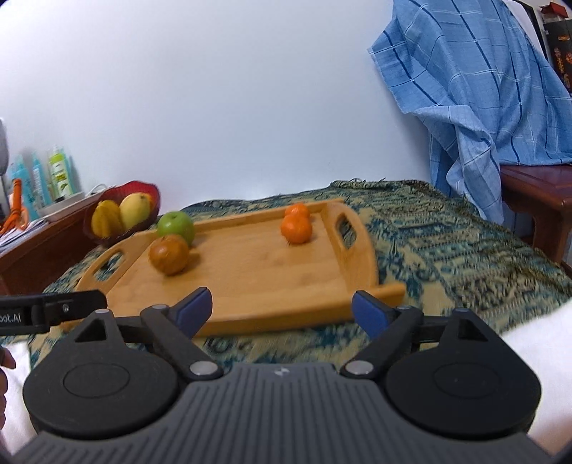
* **more remote of the green apple near (177, 225) and pixel (313, 257):** the green apple near (177, 225)
* **the brownish orange fruit near (168, 254) depth (from camera):** 30.5cm
* **depth difference (the blue checked cloth near (482, 89) farther than the wooden tray near (271, 281)):** 20.5cm
* **pixel (172, 160) depth (from camera):** 74.3cm
